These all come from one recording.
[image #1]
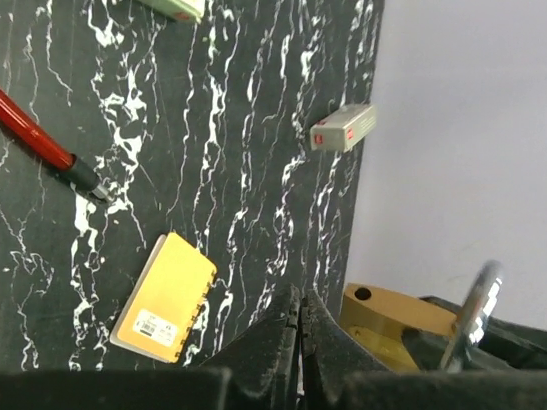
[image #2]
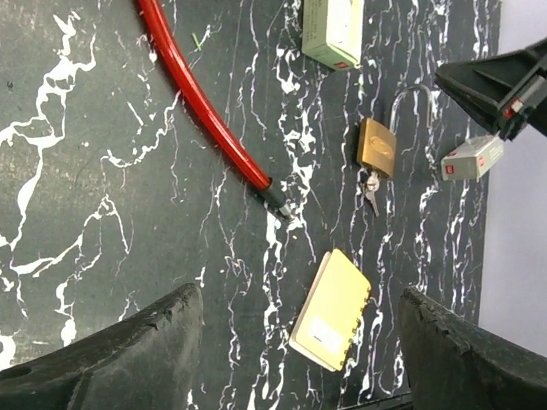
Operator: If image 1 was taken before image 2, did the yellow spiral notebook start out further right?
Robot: No.
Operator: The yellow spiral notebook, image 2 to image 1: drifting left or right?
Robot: Left.
